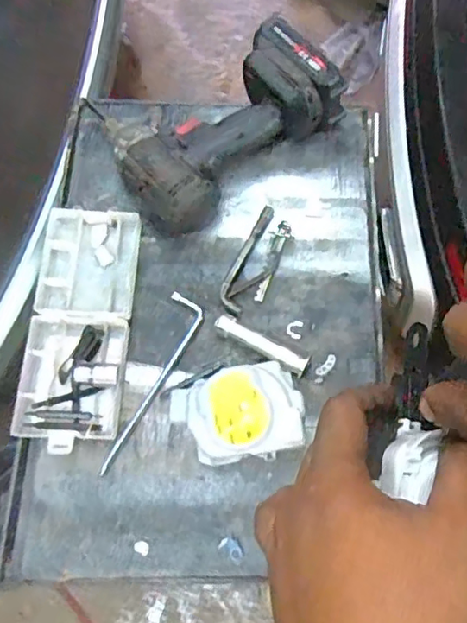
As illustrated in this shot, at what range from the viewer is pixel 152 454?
51.4cm

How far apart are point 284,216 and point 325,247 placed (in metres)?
0.05

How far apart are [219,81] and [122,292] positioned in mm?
1274

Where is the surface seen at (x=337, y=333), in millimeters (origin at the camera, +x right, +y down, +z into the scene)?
(100, 21, 529)

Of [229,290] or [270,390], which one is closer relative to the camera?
[270,390]

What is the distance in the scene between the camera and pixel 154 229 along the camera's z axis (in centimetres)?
58.1

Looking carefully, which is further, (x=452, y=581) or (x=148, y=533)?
(x=148, y=533)

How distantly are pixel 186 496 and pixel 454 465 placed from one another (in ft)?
1.04

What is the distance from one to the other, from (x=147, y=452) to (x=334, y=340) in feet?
0.64

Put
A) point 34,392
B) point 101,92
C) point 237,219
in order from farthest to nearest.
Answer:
point 101,92
point 237,219
point 34,392

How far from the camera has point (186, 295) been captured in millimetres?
563

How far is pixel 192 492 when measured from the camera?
501 millimetres

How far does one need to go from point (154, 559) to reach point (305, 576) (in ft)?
0.97

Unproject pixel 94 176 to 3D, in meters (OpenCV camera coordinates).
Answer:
(-0.142, -0.141, 0.610)

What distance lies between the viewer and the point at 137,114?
2.039ft

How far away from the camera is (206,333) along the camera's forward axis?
548 millimetres

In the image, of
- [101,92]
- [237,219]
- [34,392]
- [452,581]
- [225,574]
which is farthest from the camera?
[101,92]

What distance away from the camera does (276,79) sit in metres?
0.55

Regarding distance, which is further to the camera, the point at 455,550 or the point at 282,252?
the point at 282,252

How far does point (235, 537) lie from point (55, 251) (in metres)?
0.31

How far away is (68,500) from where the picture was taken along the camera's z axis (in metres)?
0.51

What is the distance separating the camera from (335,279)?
0.55 metres

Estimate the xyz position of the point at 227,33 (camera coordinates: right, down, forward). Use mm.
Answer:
(-13, -815, 1662)
